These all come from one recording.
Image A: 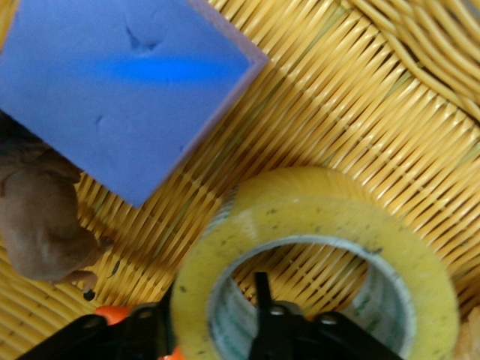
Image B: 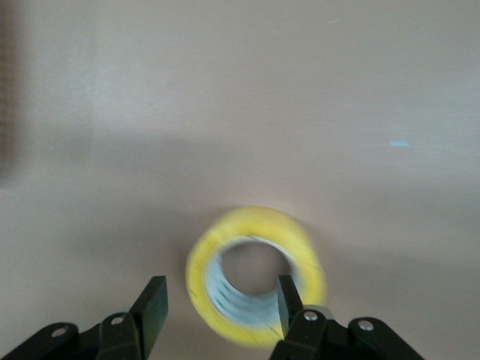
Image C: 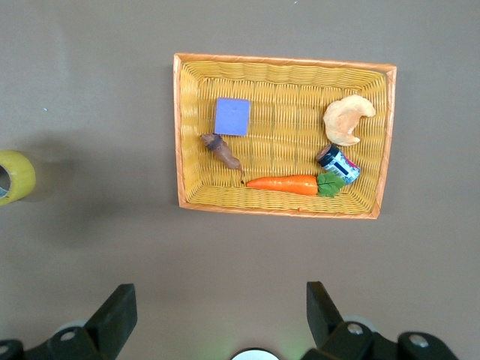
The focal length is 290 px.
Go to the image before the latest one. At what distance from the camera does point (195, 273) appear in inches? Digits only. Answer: 9.6
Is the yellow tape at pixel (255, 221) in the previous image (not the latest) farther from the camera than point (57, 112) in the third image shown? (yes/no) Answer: No
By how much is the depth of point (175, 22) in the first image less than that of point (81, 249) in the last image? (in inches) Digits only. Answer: 23.0
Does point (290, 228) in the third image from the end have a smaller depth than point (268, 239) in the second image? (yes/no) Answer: Yes
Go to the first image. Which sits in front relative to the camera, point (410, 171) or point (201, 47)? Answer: point (201, 47)
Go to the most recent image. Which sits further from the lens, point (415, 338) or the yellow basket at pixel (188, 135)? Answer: yellow basket at pixel (188, 135)
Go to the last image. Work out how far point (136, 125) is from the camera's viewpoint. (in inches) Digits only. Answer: 23.5
